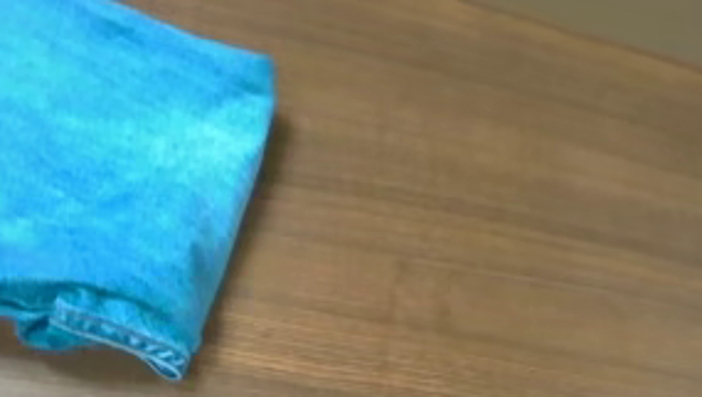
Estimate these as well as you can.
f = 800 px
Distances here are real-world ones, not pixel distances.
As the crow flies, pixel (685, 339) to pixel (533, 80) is 9.8 inches.
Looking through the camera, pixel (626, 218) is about 23.8 inches away.
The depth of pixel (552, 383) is 20.1 inches.
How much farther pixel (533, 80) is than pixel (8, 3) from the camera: 6.0 inches.
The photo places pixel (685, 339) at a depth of 21.7 inches.
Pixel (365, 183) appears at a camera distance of 22.5 inches.
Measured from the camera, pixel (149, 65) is 20.8 inches away.
